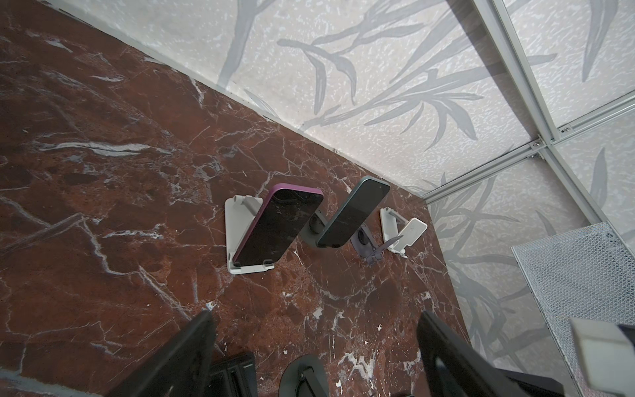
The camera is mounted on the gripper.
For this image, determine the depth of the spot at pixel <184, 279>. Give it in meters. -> 0.277m.
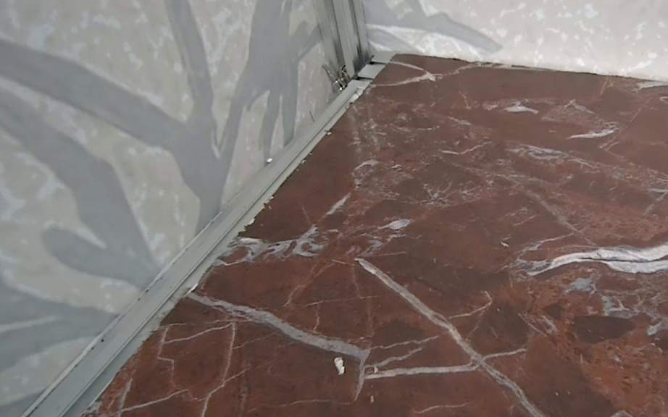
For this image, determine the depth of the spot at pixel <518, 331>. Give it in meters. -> 0.210m.
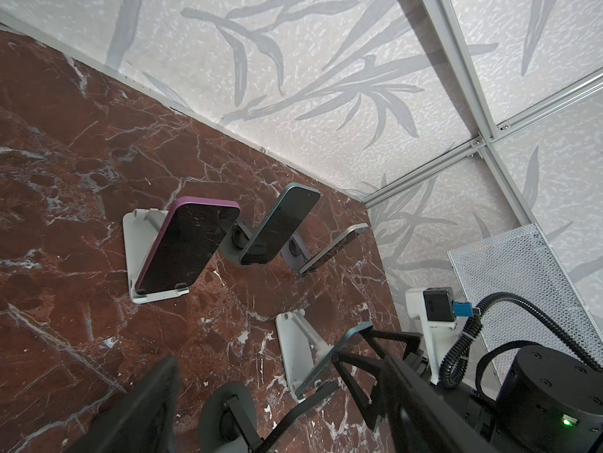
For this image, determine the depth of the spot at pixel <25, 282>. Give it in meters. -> 0.223m.
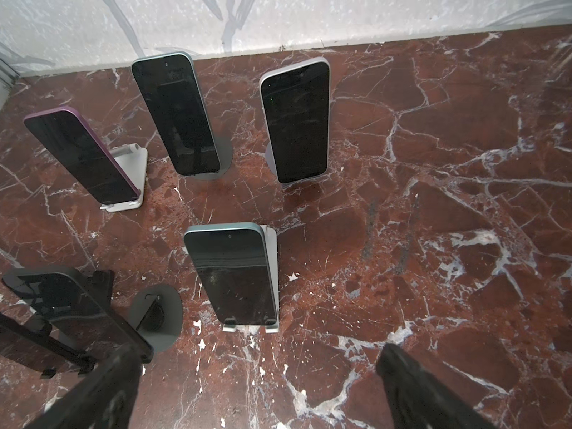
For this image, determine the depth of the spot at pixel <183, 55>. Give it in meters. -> 0.247m.
